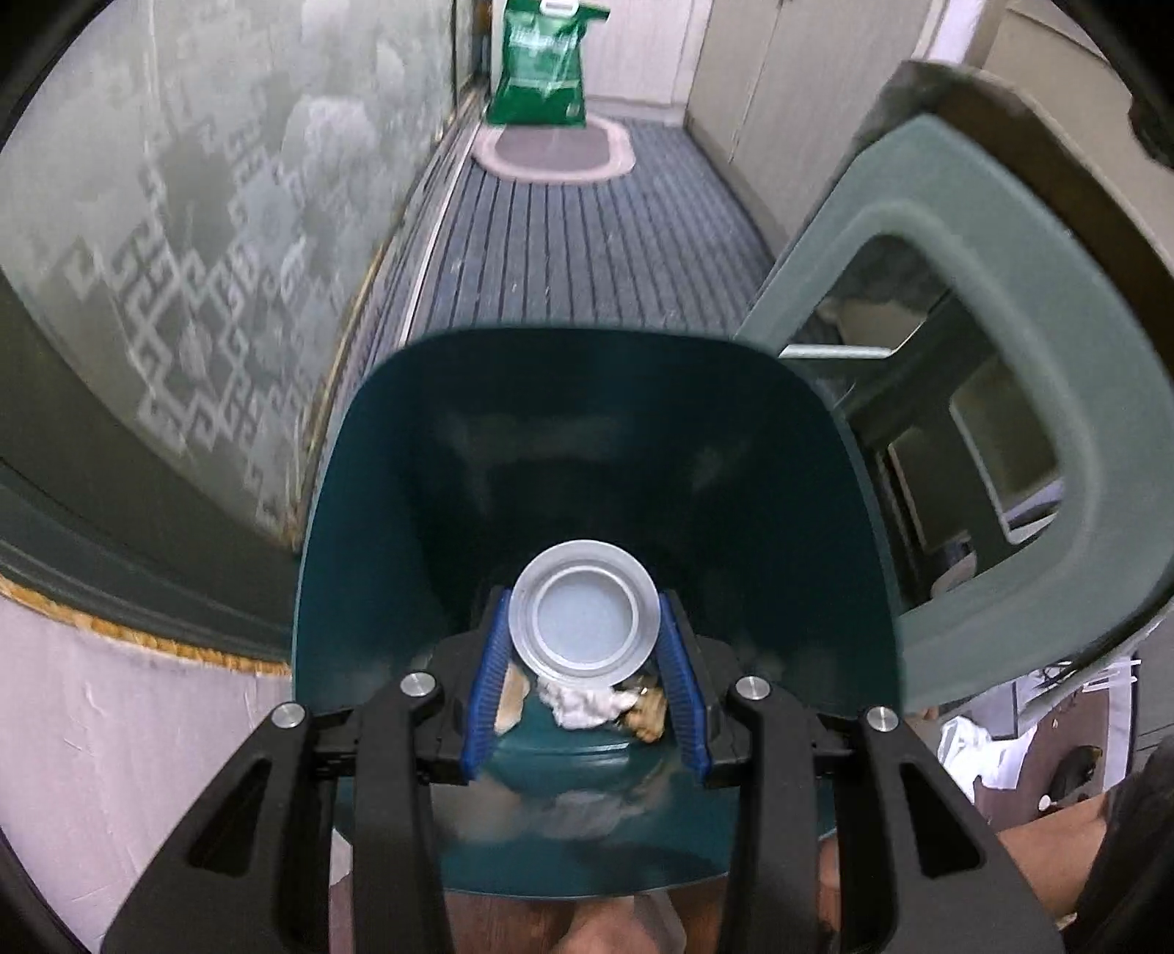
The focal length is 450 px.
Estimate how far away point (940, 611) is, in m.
0.154
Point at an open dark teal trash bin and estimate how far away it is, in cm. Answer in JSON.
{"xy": [412, 470], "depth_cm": 22.7}
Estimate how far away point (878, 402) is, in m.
0.473
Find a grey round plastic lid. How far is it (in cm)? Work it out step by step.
Position in the image: (585, 615)
Edges: (574, 688), (594, 540)
Apparent size = sqrt((594 - 574)**2 + (688 - 540)**2) = 149 px
Actual size ~ 4.2 cm
Distance = focal length * actual size / apparent size = 450 * 4.2 / 149 = 12.7 cm
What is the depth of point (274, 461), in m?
0.249
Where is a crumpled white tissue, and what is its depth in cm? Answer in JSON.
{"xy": [582, 702], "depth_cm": 34.7}
